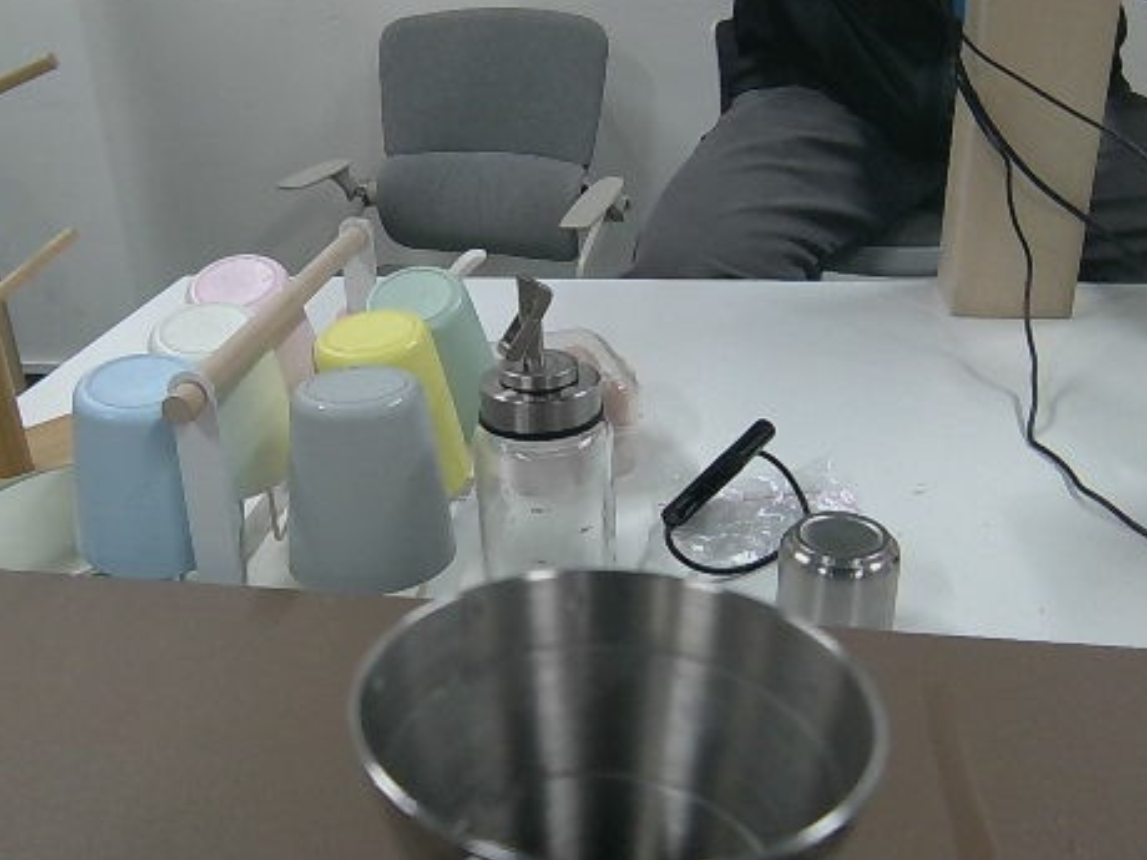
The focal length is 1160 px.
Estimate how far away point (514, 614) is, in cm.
21.1
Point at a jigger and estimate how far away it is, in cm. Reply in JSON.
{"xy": [624, 764], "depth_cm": 21.4}
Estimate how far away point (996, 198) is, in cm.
91.0
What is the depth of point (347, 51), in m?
2.16
